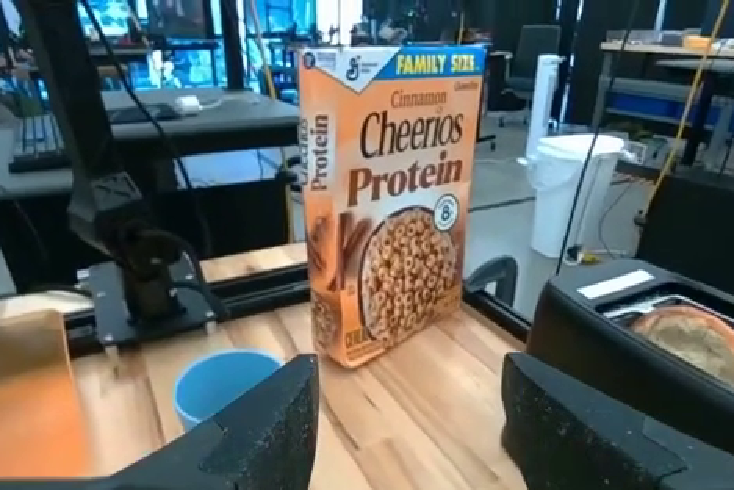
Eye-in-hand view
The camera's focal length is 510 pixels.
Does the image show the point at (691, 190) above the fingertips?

Yes.

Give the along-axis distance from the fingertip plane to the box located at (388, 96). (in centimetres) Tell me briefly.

Something like 37.5 centimetres.

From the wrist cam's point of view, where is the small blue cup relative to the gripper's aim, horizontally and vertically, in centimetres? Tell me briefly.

I'd say 11.9 centimetres left and 13.9 centimetres down.

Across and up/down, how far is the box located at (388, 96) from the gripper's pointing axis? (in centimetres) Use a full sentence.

It's 0.5 centimetres right and 5.4 centimetres up in the gripper's frame.

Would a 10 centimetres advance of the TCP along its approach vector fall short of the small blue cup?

yes

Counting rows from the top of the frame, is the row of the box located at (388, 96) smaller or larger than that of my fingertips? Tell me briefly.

The row number is smaller for the box located at (388, 96).

